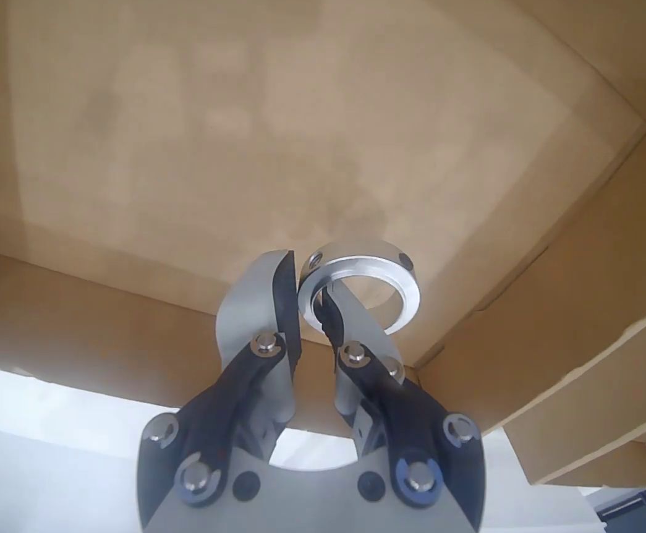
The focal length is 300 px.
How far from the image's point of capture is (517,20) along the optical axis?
0.113 metres

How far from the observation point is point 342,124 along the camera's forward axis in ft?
0.428

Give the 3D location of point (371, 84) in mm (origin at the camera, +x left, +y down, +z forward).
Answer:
(-20, -74, 123)

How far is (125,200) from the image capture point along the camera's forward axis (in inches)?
5.50

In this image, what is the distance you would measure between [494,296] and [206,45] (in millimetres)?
202

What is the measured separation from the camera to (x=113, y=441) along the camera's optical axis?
0.270 meters

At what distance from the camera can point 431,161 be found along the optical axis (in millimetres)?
142

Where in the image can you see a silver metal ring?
(365, 259)

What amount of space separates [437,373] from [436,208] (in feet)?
0.404

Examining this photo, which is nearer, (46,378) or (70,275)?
(46,378)

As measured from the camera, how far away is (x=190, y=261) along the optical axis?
16.2 centimetres

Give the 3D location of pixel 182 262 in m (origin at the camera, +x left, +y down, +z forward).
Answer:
(0.078, -0.002, 0.162)

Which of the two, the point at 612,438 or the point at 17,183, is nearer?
the point at 17,183

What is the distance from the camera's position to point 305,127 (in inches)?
5.11

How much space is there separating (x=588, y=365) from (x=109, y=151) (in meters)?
0.241

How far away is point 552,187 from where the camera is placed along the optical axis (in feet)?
0.500

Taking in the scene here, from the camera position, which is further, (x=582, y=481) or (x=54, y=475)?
(x=54, y=475)

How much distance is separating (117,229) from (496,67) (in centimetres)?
19.0
